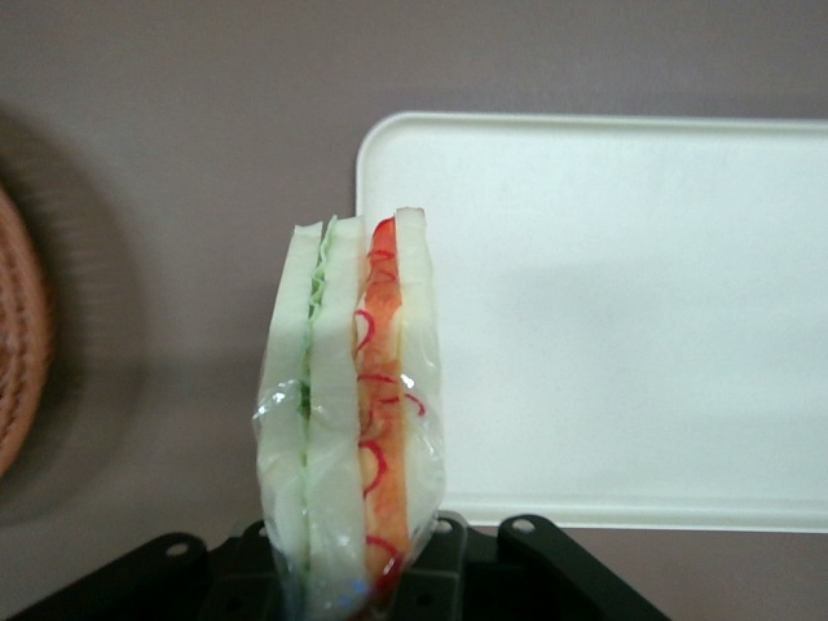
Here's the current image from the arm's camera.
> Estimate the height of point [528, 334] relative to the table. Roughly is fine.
Its height is 0 in.
